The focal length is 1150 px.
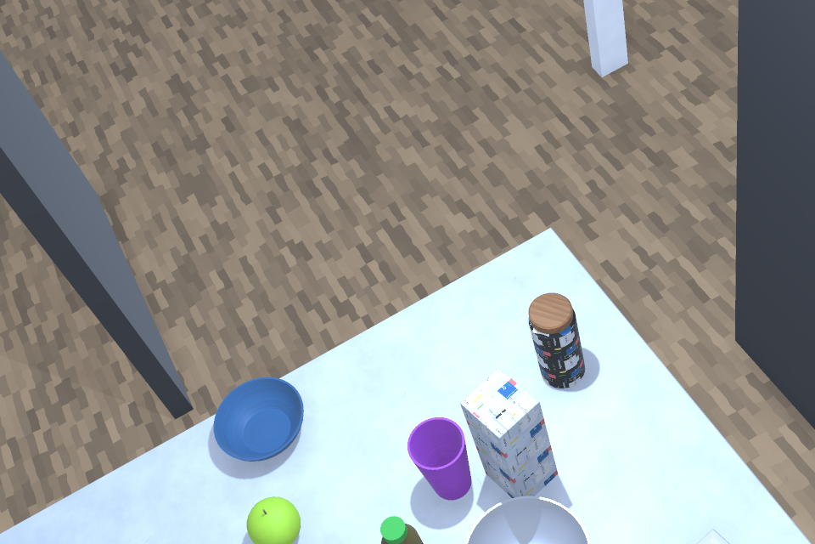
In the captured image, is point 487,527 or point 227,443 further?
point 227,443

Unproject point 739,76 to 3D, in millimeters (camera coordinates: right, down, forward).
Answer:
(488, -287, 1682)

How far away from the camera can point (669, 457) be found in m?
1.45

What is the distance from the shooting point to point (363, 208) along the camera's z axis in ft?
8.77

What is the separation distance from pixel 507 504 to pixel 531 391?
0.20 m

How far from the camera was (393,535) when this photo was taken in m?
1.33

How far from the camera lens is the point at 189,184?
9.345 ft

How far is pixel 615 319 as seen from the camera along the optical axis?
1590 millimetres

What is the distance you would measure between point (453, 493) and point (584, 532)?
185 millimetres

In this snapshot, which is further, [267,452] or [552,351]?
[267,452]

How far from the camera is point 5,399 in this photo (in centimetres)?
257.2

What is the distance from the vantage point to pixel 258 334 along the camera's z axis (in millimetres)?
2522

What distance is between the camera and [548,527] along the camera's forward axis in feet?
4.63

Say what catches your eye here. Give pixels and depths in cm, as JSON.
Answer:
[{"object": "cup", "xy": [439, 450], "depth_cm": 148.1}, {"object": "bowl", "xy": [259, 419], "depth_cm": 161.7}]

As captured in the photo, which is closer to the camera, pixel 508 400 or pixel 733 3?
pixel 508 400

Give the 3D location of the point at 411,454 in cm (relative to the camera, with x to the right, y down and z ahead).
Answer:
(0.5, 22.4, 141.1)

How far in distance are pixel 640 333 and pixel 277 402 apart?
3.123 feet

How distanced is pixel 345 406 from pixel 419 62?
4.958 feet
